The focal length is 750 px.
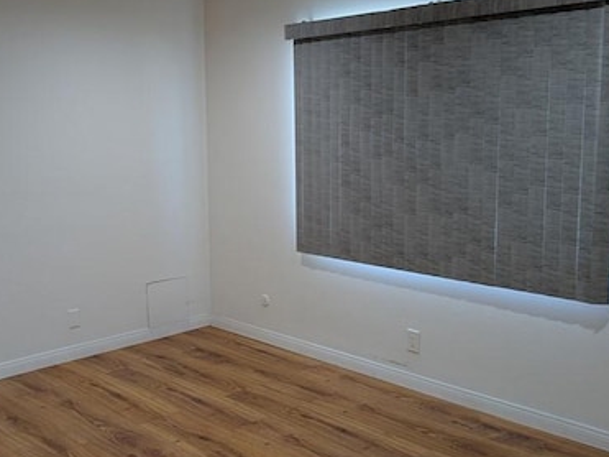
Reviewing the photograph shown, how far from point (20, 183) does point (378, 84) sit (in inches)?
87.4

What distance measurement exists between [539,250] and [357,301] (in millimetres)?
1306

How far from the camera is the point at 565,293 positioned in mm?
3664

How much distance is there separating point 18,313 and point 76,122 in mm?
1256

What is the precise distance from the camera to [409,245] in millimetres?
4279

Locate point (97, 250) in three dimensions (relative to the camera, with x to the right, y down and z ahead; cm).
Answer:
(-138, 15, 492)

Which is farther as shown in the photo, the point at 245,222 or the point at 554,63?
the point at 245,222

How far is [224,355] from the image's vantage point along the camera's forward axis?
4999 mm

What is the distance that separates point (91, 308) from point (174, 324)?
2.37 feet

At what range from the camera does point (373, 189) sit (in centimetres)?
443

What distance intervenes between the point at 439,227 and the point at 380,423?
3.54ft

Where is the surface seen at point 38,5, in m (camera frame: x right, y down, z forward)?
(-1.62, -1.35, 4.46)

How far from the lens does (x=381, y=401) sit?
13.9 ft

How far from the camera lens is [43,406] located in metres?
4.09

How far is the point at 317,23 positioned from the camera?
4.55 m

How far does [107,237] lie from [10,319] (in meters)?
0.83

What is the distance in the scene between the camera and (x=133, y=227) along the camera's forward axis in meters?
5.11

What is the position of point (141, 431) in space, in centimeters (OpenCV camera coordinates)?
(-84, 104, 381)

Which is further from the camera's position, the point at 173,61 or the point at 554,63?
the point at 173,61

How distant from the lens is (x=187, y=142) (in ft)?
17.6
